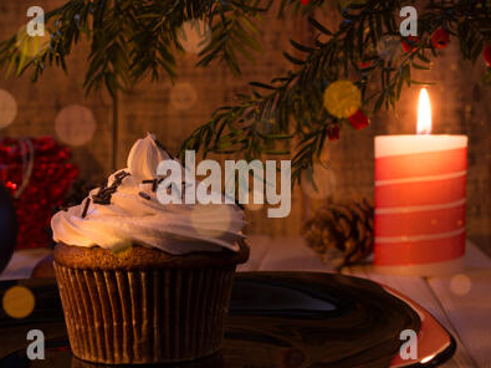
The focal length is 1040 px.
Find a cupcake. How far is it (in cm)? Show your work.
Pixel: (146, 269)
Endpoints: (143, 363), (148, 134)
Apparent span = √((148 − 143)² + (363 − 134)²) = 229 px
Actual span ≈ 9.5 cm
Depth = focal length × actual span ÷ apparent span = 1040 × 9.5 ÷ 229 = 43.1 cm
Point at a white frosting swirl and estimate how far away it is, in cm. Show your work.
Pixel: (148, 214)
Endpoints: (59, 211), (243, 221)
Apparent span = √((243 − 59)² + (221 − 211)²) = 184 px
Actual span ≈ 7.6 cm
Depth = focal length × actual span ÷ apparent span = 1040 × 7.6 ÷ 184 = 43.0 cm
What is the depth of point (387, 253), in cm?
55.6
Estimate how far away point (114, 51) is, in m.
0.48
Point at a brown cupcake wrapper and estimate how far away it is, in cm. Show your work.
Pixel: (144, 312)
Endpoints: (65, 315), (226, 308)
Apparent span = √((226 − 65)² + (315 − 308)²) = 161 px
Actual span ≈ 6.7 cm
Depth = focal length × actual span ÷ apparent span = 1040 × 6.7 ÷ 161 = 43.3 cm
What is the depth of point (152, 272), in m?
0.42
